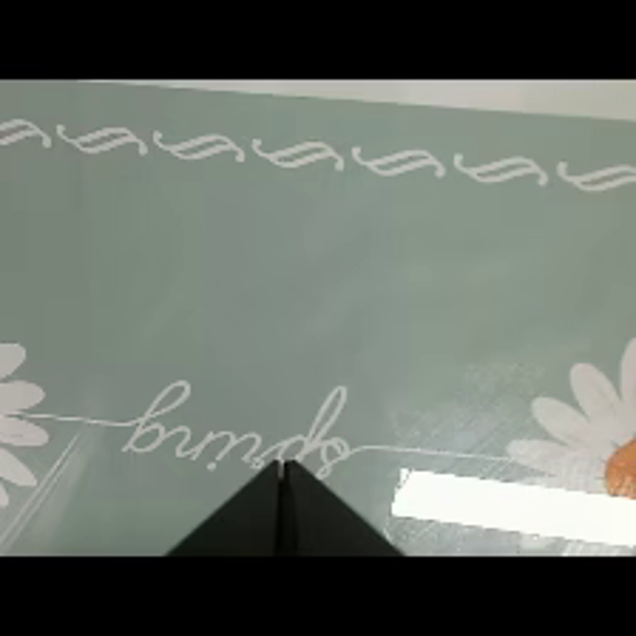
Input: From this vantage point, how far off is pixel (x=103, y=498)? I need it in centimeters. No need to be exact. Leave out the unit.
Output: 32
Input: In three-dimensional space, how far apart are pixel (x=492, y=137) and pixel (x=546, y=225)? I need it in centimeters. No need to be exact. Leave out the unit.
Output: 4
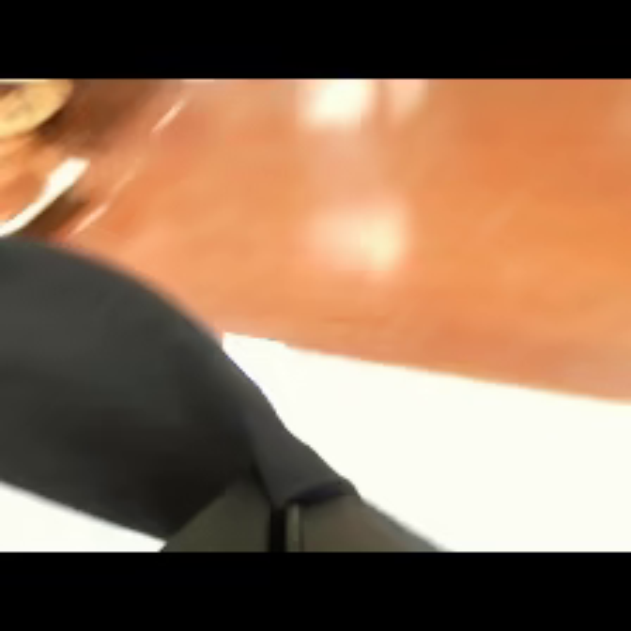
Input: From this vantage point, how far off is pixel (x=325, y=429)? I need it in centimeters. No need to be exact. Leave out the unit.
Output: 82
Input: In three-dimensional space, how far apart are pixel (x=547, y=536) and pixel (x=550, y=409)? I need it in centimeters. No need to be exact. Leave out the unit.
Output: 16
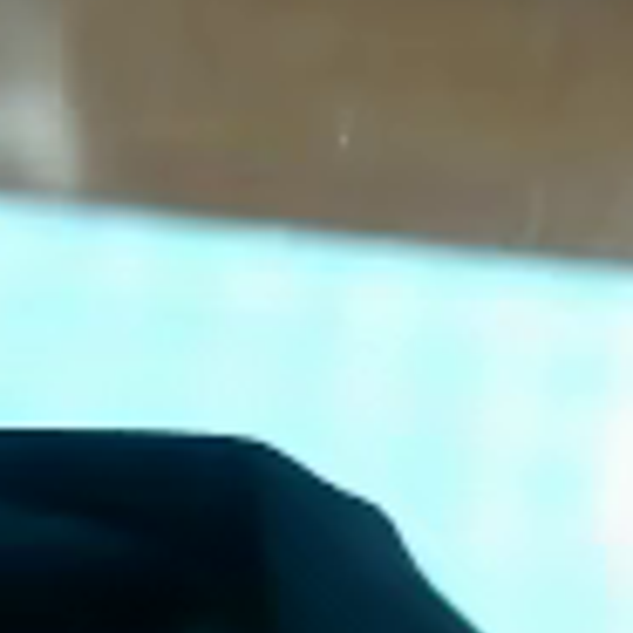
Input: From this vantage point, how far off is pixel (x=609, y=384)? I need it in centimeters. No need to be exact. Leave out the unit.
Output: 83
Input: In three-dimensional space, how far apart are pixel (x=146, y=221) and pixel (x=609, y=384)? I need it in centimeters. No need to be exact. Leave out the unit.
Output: 28
